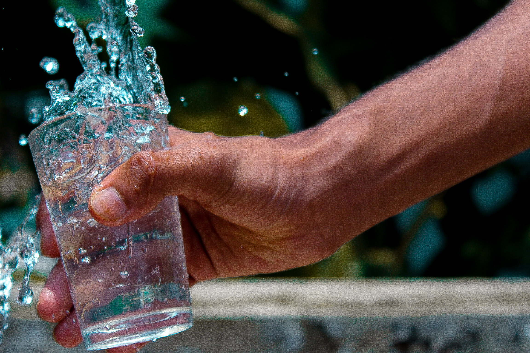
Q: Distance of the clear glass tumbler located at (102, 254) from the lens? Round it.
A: From the look of it, the clear glass tumbler located at (102, 254) is 14 inches from the camera.
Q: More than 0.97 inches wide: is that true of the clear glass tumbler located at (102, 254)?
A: Yes.
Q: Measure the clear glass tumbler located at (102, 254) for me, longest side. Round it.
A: Lengthwise, the clear glass tumbler located at (102, 254) comes in at around 5 inches.
